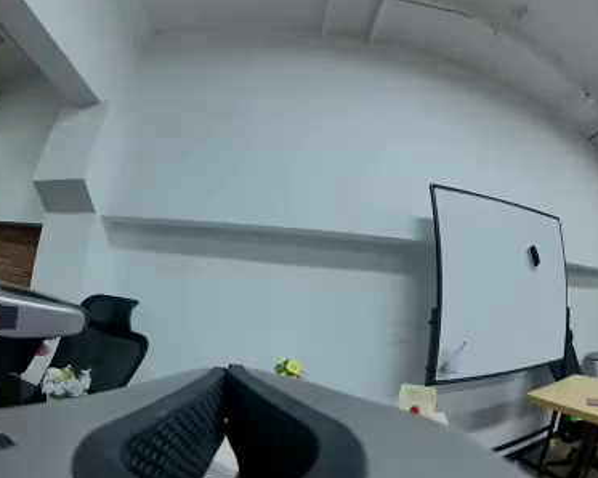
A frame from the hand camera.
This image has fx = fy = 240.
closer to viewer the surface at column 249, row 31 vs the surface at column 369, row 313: the surface at column 369, row 313
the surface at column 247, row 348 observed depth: 113.1 cm
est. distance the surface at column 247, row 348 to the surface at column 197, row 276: 45.5 cm
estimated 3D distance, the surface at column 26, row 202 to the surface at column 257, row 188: 154.7 cm
